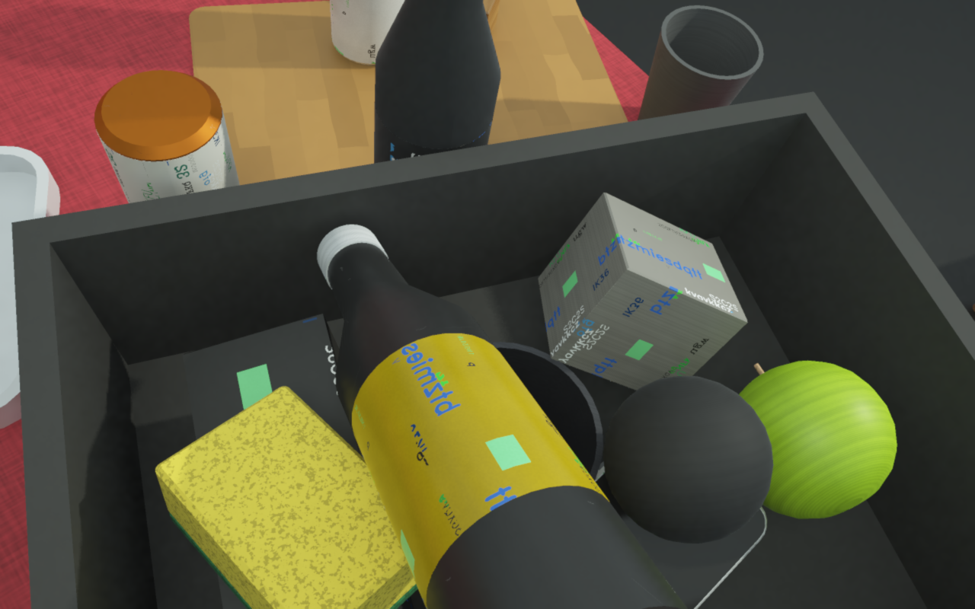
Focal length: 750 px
The depth of the ball at <688, 459> is 27.6 cm.
The depth of the cup at <704, 51> is 52.1 cm.
The depth of the bottle at <471, 455> is 21.1 cm.
The depth of the box at <636, 298> is 33.4 cm.
The depth of pixel <178, 31> is 53.8 cm.
The depth of pixel <656, 425> is 28.5 cm.
Pixel <562, 33> lies at roughly 59.0 cm from the camera.
